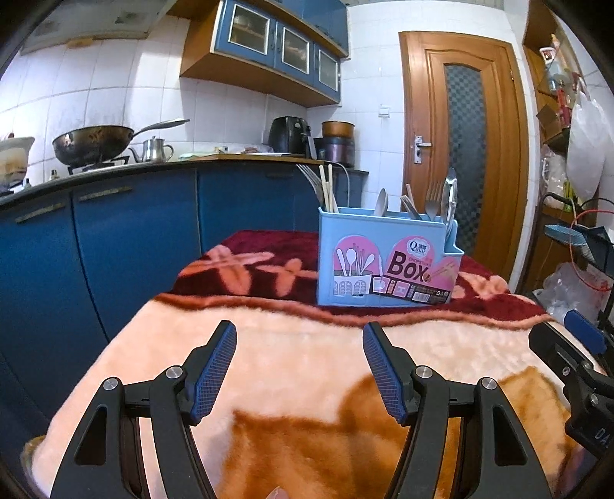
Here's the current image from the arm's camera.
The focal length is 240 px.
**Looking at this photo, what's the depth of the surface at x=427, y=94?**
104.3 centimeters

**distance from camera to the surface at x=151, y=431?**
10.3 centimeters

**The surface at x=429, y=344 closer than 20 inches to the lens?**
Yes

